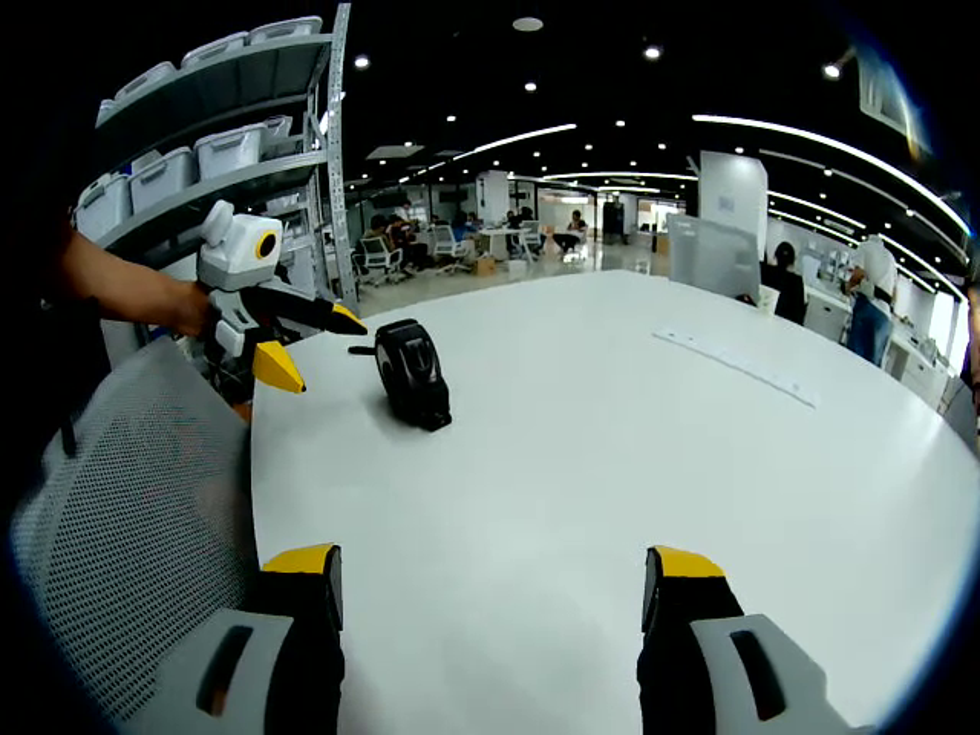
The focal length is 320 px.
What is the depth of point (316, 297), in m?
0.292
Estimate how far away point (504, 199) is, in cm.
503.0
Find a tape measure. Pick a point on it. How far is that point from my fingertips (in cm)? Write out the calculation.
Where the fingertips would meet: pixel (503, 538), depth ≈ 12.5 cm
Tape measure: pixel (414, 371), depth ≈ 28.2 cm
Ahead = object depth − fingertip depth = 28.2 − 12.5 = 15.7 cm
Right of the fingertips ≈ -7.5 cm
Down from the fingertips ≈ -7.9 cm
Total distance = √(ahead² + right² + down²) = √(15.7² + (-7.5)² + (-7.9)²) = 19.1 cm
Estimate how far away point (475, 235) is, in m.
4.771
